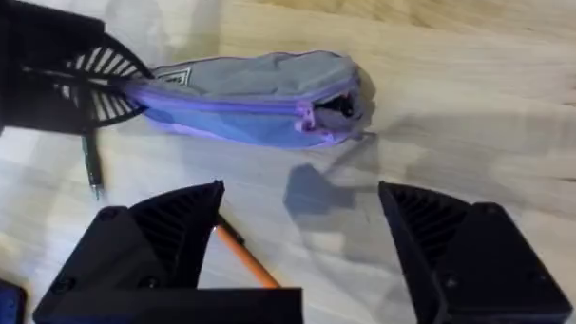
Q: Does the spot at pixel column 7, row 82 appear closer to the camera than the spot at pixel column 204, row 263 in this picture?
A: yes
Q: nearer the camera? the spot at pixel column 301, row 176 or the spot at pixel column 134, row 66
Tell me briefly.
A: The spot at pixel column 134, row 66, by the look of it.
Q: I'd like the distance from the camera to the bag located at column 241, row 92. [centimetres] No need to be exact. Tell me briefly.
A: I'd say 27 cm.
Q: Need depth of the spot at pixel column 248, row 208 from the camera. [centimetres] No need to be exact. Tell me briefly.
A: Looks like 36 cm.
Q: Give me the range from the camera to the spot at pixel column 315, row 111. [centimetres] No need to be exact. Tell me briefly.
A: About 25 cm from the camera.
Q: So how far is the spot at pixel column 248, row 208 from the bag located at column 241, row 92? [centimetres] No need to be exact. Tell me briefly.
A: Roughly 14 cm.
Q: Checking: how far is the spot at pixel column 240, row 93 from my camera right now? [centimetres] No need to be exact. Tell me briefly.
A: 27 cm, roughly.
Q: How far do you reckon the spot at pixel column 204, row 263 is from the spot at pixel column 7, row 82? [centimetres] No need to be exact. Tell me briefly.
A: I get 24 cm.
